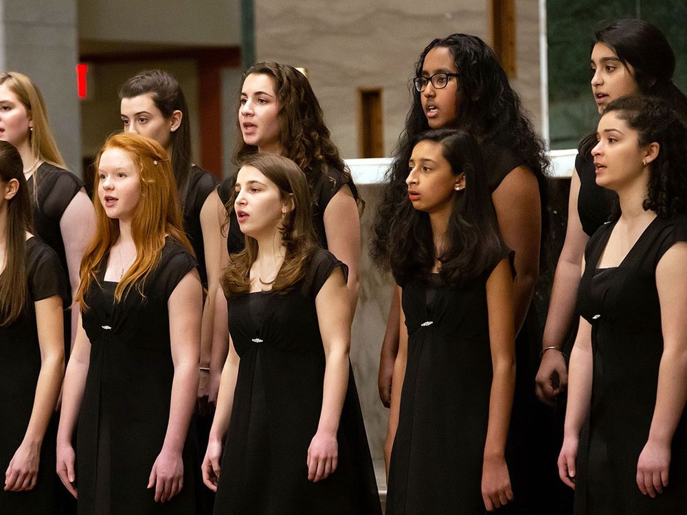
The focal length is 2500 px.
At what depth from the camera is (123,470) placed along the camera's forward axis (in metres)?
8.15

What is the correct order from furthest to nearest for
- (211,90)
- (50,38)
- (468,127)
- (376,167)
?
(211,90), (50,38), (376,167), (468,127)

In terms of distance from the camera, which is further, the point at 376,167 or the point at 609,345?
the point at 376,167

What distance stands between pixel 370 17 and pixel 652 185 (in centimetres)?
1214

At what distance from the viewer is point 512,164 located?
316 inches

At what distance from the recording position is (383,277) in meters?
10.2

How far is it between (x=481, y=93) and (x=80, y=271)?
1.52 meters

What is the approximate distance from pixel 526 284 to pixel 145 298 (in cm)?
125

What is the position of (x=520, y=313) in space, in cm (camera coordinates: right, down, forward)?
(57, 18, 799)

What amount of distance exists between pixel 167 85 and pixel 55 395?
1420mm

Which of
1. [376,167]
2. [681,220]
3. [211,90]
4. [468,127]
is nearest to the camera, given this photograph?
[681,220]

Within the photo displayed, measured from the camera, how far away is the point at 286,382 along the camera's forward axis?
781 centimetres

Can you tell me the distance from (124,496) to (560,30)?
459 centimetres

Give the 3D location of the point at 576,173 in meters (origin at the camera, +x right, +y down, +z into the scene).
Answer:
(0.77, -0.28, 8.19)

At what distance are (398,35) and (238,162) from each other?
33.0ft

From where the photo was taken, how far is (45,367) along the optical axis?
8.63m

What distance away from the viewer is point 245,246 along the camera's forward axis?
8211 mm

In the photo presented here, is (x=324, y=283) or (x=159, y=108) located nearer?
(x=324, y=283)

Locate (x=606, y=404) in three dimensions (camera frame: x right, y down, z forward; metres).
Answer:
(0.74, 0.41, 7.02)

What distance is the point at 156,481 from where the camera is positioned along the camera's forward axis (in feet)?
26.2

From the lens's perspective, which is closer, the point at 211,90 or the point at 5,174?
the point at 5,174

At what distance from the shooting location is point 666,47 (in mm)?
7949

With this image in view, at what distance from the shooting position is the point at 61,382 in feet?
28.7
